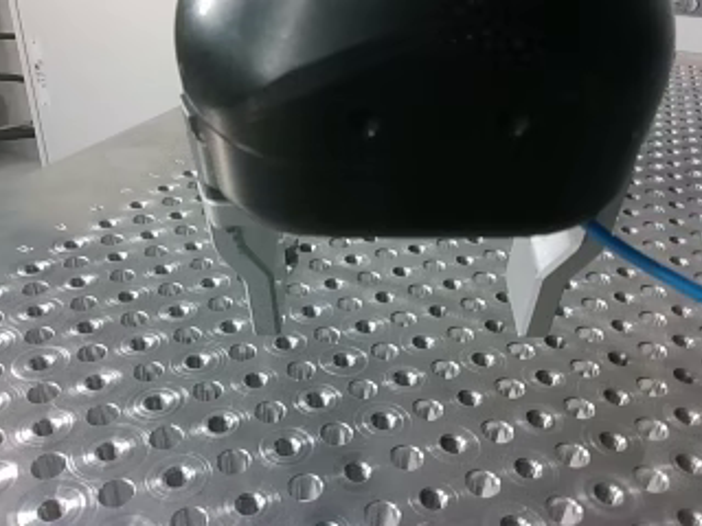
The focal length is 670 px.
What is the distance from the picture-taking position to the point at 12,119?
76.28 inches

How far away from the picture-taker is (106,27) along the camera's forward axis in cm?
145.9

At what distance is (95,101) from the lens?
5.111ft

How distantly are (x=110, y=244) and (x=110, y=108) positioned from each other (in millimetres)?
1418

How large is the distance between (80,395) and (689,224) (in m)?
0.27

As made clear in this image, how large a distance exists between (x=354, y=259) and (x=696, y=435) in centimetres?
13.0

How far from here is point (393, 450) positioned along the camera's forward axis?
175mm

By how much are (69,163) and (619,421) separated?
267 mm

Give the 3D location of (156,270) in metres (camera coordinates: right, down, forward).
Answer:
(-0.071, 0.003, 0.245)

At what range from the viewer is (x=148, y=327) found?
0.21 meters

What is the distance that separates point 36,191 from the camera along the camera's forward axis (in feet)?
0.96

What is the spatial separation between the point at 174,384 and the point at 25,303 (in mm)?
68

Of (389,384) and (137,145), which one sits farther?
(137,145)

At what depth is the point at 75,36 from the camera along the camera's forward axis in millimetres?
1492

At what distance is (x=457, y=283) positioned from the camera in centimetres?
25.0

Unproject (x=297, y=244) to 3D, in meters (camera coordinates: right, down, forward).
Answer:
(-0.021, -0.007, 0.265)

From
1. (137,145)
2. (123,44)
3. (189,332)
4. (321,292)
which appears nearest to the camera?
(189,332)

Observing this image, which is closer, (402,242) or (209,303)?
(209,303)

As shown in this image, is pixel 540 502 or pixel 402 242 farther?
pixel 402 242

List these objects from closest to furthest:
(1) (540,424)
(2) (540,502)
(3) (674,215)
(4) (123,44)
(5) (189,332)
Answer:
(2) (540,502) < (1) (540,424) < (5) (189,332) < (3) (674,215) < (4) (123,44)

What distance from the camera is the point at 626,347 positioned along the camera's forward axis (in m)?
0.22

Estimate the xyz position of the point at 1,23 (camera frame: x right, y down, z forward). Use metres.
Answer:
(-0.925, -0.635, 1.780)

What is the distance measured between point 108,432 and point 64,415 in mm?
14
